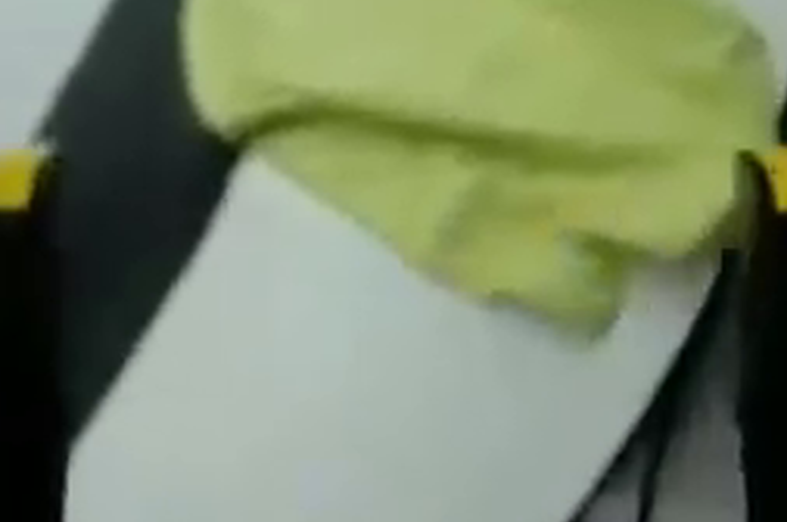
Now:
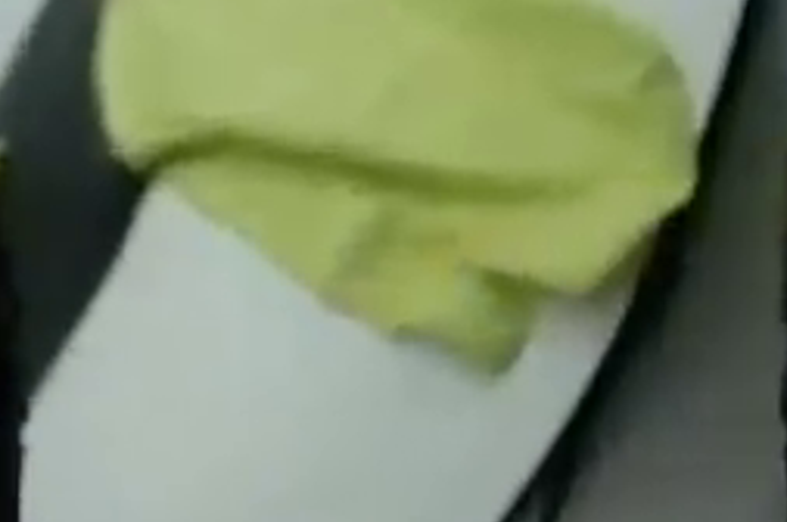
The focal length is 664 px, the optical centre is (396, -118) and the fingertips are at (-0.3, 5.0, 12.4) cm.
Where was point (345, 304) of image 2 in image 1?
[443, 272]
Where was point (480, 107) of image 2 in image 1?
[573, 80]
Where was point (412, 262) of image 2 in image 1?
[510, 231]
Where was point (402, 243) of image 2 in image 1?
[501, 213]
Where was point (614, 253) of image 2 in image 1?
[705, 221]
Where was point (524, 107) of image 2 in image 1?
[613, 80]
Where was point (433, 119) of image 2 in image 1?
[529, 91]
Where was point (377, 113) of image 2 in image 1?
[473, 85]
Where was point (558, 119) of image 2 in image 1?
[645, 92]
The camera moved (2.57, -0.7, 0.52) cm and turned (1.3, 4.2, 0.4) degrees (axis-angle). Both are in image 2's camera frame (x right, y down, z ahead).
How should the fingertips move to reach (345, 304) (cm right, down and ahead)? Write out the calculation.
Match in image 1: (443, 272)
Lens distortion: too large to triangulate
Depth by eye ≈ 25.0 cm
Right of the camera ≈ -2.3 cm
Down from the camera ≈ 18.7 cm
Offset = (right, down, depth) - fingertips = (-2.3, 18.7, 25.0) - (-0.3, 5.0, 12.4) = (-2.0, 13.7, 12.6) cm
Would the fingertips close on that exact spot? no
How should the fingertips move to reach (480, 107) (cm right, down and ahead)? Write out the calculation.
Match in image 1: (573, 80)
Lens distortion: too large to triangulate
Depth by eye ≈ 33.1 cm
Right of the camera ≈ 4.4 cm
Down from the camera ≈ 11.8 cm
Offset = (right, down, depth) - fingertips = (4.4, 11.8, 33.1) - (-0.3, 5.0, 12.4) = (4.7, 6.8, 20.7) cm
Would the fingertips close on that exact spot? no
